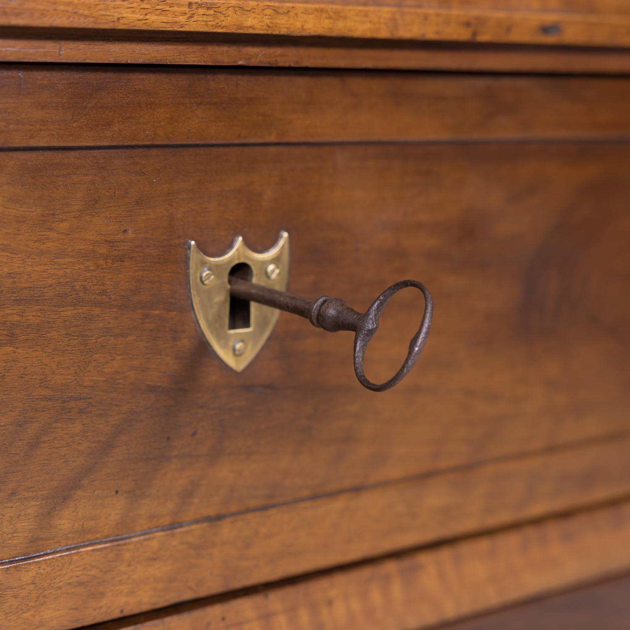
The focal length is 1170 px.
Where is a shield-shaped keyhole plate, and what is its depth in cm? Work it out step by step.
Pixel: (219, 298)
Edge pixels: (225, 362), (241, 236)
Span in the image = sqrt((241 - 225)^2 + (362 - 236)^2) = 127 px
True span ≈ 3.8 cm
Distance from the camera = focal length * true span / span in the image = 1170 * 3.8 / 127 = 35.0 cm
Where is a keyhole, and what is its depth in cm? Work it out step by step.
Pixel: (238, 303)
Edge pixels: (238, 329), (241, 263)
Span in the image = sqrt((241 - 238)^2 + (329 - 263)^2) = 66 px
True span ≈ 2.0 cm
Distance from the camera = focal length * true span / span in the image = 1170 * 2.0 / 66 = 35.5 cm
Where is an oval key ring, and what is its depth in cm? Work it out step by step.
Pixel: (373, 327)
Edge pixels: (365, 387), (416, 281)
Span in the image = sqrt((416 - 365)^2 + (387 - 281)^2) = 118 px
True span ≈ 3.0 cm
Distance from the camera = focal length * true span / span in the image = 1170 * 3.0 / 118 = 29.7 cm
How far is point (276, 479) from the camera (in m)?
0.369
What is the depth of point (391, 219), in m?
0.367
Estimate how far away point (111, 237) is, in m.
0.325
